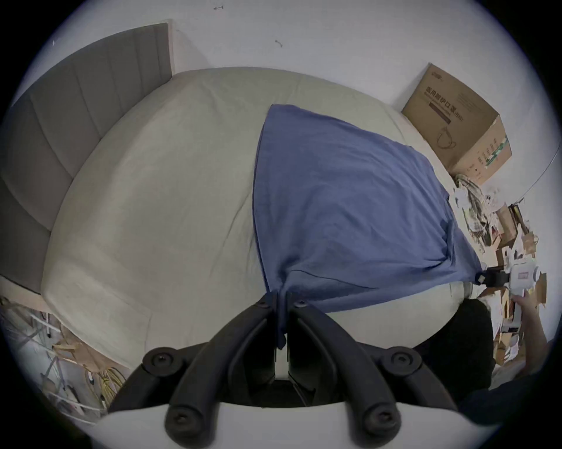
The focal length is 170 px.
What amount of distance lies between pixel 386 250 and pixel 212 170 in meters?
0.325

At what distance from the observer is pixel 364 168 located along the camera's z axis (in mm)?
332

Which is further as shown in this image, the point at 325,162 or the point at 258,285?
the point at 325,162

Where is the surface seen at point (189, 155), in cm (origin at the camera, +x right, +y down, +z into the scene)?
(-17.2, -13.2, 26.5)

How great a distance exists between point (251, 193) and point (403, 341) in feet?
1.172

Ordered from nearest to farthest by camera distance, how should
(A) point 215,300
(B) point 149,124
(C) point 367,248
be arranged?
(A) point 215,300 → (C) point 367,248 → (B) point 149,124

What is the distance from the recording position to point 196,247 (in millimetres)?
199

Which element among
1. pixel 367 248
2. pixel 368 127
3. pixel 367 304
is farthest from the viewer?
pixel 368 127

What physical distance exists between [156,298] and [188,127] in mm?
355

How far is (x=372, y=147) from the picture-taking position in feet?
1.276

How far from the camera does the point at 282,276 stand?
0.201 meters

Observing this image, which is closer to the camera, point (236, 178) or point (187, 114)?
point (236, 178)

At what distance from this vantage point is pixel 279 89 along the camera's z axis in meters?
0.469

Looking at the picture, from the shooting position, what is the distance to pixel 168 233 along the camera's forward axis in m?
0.199

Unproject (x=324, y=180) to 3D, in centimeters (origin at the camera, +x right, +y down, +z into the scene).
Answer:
(7.9, -8.1, 28.8)

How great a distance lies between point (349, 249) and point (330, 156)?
203 millimetres

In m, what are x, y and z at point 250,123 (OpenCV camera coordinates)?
(-0.072, -0.236, 0.334)

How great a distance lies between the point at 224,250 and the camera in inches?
8.03

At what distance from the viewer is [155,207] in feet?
0.694

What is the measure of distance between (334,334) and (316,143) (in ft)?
1.188

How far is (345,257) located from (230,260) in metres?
0.159

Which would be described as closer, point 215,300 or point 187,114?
point 215,300

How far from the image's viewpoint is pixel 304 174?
0.935ft
